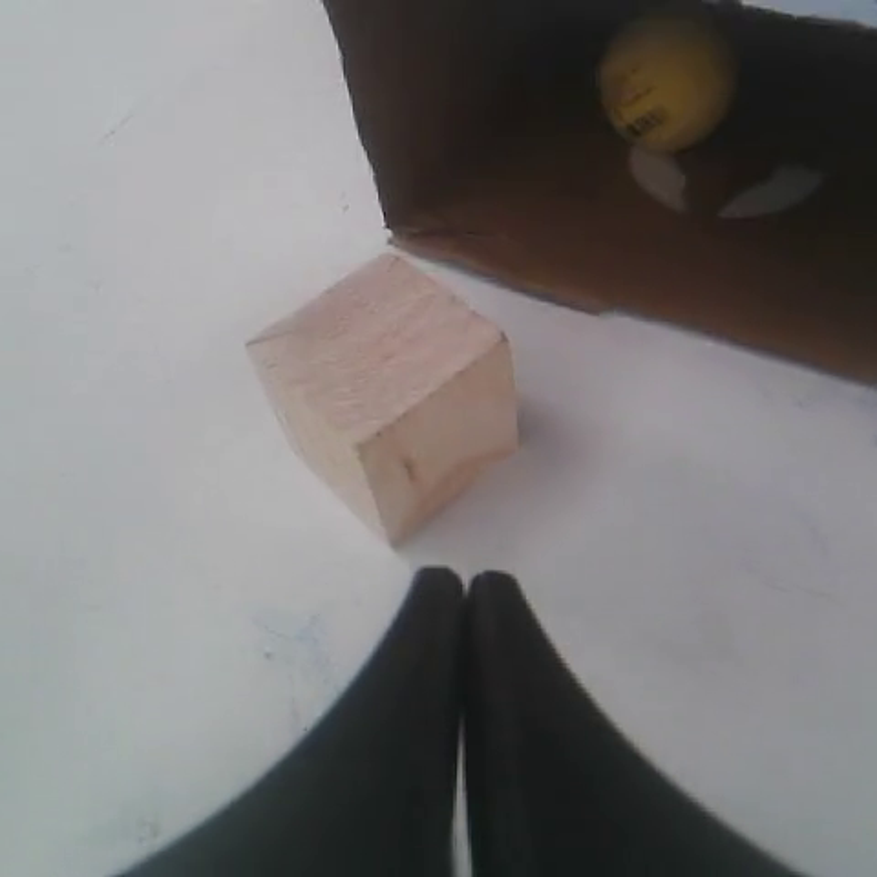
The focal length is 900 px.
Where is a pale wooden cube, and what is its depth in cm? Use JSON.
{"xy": [384, 390], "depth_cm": 27.3}
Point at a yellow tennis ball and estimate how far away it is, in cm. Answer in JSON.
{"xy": [665, 81], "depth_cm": 39.9}
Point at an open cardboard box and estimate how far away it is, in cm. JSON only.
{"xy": [834, 276], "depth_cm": 35.8}
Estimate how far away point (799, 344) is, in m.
0.338
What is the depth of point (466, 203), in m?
0.410
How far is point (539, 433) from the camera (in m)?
0.333
